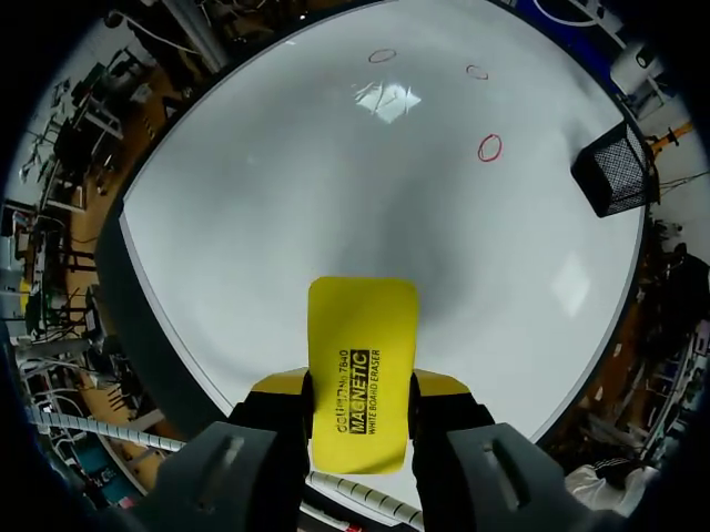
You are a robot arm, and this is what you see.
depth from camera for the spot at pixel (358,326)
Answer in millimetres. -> Roughly 92 mm.
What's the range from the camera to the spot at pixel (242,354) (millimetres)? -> Roughly 174 mm.
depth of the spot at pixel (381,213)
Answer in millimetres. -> Roughly 174 mm.
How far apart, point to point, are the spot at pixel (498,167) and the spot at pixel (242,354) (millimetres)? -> Roughly 280 mm.
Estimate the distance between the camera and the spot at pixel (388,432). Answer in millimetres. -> Roughly 85 mm.
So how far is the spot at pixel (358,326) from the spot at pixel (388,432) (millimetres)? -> Roughly 52 mm.
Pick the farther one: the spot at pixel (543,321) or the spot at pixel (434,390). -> The spot at pixel (543,321).
